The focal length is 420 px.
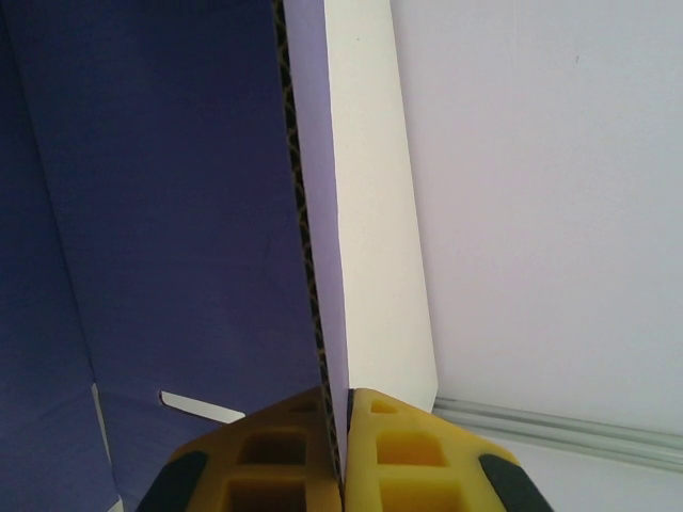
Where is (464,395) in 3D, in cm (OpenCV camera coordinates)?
(19.9, 23.0, 68.3)

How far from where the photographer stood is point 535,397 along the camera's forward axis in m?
0.626

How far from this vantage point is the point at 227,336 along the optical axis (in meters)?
0.125

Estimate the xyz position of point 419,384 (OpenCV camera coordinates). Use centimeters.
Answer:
(10.6, 17.9, 57.7)

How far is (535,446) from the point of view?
2.073ft

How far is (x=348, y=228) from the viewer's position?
1.128 ft

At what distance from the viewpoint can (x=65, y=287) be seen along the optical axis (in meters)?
0.133

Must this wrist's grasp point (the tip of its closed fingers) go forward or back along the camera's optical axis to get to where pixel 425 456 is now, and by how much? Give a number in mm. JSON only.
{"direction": "back", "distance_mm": 21}

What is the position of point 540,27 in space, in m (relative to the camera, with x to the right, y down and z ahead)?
(0.187, -0.217, 0.391)

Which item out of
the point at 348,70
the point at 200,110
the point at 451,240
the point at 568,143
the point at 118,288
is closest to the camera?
the point at 200,110

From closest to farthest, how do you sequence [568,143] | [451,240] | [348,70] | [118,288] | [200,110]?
[200,110] < [118,288] < [348,70] < [568,143] < [451,240]

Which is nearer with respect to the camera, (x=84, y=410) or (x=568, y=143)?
(x=84, y=410)

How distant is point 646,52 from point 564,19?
0.253 ft

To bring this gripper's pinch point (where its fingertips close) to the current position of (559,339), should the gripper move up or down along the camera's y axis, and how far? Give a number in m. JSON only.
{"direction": "down", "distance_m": 0.078}

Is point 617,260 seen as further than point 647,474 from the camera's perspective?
No

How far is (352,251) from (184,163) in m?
0.246

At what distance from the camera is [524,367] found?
606mm

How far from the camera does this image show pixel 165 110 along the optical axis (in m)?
0.112

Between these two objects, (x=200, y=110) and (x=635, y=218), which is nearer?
(x=200, y=110)

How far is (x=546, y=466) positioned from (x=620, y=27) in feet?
1.939

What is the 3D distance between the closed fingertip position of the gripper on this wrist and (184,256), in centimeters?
6.6

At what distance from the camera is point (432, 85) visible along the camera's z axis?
0.459 meters

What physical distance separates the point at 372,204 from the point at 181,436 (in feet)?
0.956

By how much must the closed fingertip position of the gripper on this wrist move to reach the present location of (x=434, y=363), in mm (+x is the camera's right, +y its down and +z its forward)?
(144, 136, 569)

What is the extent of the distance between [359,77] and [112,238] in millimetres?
288

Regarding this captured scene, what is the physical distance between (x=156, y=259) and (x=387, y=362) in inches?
14.03

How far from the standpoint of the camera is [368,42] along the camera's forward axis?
1.238ft
